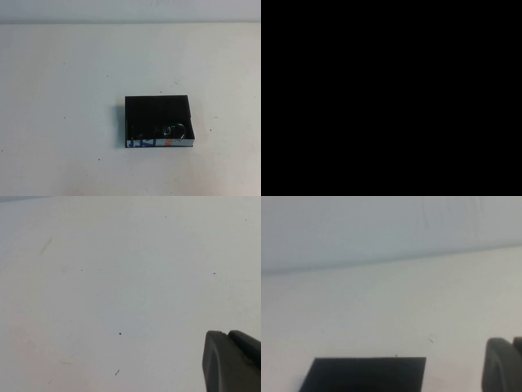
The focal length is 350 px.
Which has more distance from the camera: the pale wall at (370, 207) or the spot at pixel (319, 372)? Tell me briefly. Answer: The pale wall at (370, 207) is more distant.
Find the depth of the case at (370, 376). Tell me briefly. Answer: 454 mm or so.
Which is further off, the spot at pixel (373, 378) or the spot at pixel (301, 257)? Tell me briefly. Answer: The spot at pixel (301, 257) is more distant.
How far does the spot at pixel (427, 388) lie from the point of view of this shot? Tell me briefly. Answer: Looks like 476 mm.
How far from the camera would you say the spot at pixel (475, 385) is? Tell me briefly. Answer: It's 463 mm away.
